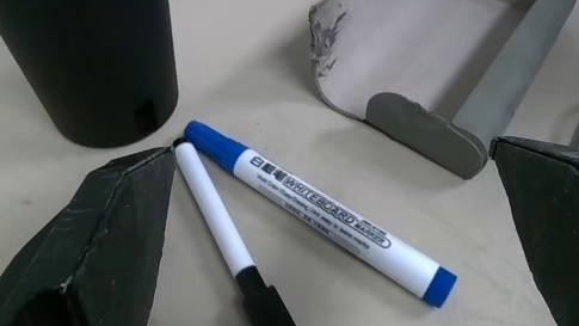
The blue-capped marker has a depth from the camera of 0.16 metres.
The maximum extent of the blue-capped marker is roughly 0.12 metres.
